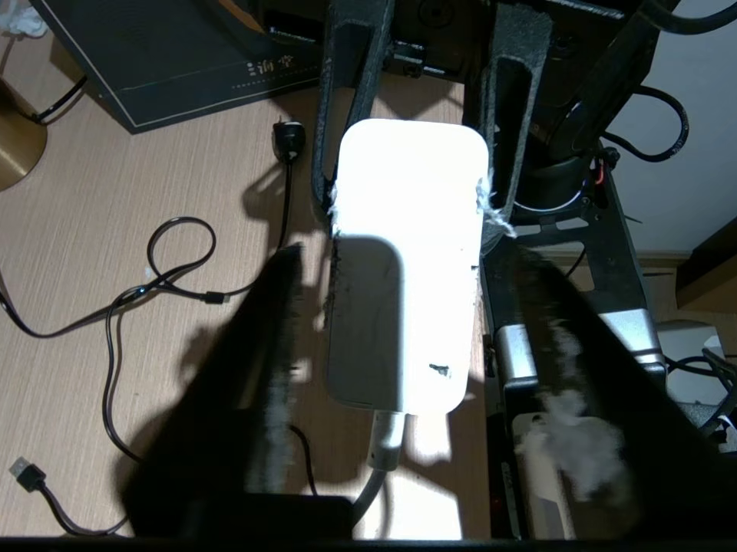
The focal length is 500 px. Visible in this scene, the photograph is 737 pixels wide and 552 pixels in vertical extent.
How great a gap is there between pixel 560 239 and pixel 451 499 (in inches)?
11.92

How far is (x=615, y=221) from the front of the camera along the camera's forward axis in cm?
53.7

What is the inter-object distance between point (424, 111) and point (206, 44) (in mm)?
229

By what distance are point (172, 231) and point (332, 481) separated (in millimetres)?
292

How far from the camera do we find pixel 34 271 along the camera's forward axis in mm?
499

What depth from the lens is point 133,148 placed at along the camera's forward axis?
21.71 inches

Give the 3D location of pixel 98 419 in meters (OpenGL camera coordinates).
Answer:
(-0.239, -0.128, -0.435)

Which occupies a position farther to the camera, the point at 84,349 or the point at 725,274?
the point at 725,274

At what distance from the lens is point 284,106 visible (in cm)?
56.2

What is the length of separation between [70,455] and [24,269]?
200 millimetres

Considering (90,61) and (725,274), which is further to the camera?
(725,274)

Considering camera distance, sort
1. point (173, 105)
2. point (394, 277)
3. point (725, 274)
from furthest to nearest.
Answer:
point (725, 274) → point (173, 105) → point (394, 277)

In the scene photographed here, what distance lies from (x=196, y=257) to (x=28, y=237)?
189mm

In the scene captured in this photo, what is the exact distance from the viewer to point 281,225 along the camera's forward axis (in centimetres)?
50.1

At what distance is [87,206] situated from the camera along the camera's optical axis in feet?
1.723

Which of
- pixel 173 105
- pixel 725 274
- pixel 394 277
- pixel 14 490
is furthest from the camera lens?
pixel 725 274

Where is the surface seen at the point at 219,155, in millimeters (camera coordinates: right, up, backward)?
(-162, 131, -540)

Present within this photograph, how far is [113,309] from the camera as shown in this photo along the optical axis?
1.406ft

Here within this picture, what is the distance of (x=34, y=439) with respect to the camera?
17.06 inches

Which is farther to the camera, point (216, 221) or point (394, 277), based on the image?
point (216, 221)

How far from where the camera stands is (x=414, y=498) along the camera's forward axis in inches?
15.61

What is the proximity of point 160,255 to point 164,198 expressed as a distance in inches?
2.62

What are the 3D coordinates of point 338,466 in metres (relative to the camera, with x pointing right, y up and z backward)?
(-0.025, -0.157, -0.406)
